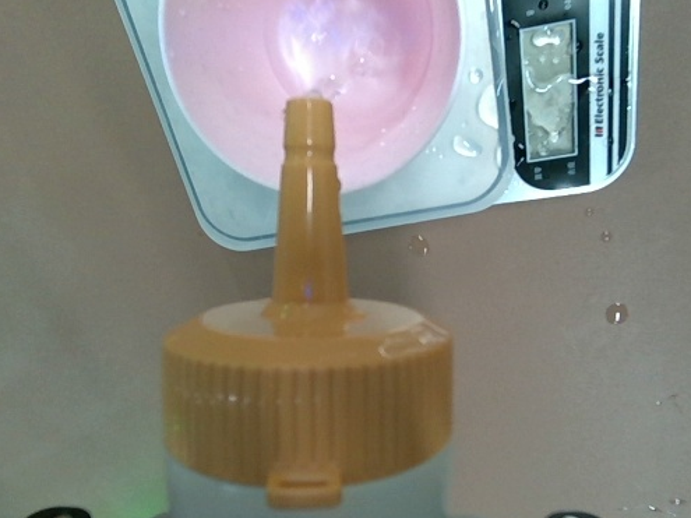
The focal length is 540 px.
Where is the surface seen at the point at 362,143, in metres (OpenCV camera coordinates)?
(0.007, -0.047, 0.222)

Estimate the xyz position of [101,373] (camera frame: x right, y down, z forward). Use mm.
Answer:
(-162, 76, 361)

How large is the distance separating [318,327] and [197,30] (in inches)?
4.21

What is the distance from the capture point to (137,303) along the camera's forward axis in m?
0.33

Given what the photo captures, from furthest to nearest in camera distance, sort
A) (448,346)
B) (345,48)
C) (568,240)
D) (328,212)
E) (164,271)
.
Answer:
(164,271) → (448,346) → (568,240) → (328,212) → (345,48)

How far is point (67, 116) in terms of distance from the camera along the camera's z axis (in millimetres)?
285

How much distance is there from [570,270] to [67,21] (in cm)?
27.6

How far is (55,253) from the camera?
12.74 inches

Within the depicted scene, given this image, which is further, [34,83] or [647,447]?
[647,447]

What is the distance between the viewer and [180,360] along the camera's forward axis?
0.275ft

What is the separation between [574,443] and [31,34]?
37.4 cm

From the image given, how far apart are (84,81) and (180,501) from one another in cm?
25.5

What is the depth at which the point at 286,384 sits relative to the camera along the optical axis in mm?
73

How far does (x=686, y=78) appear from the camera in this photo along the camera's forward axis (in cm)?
23.2

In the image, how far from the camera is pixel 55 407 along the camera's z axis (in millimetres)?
382

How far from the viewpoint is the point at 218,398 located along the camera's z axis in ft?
0.24

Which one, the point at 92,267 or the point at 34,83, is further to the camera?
the point at 92,267
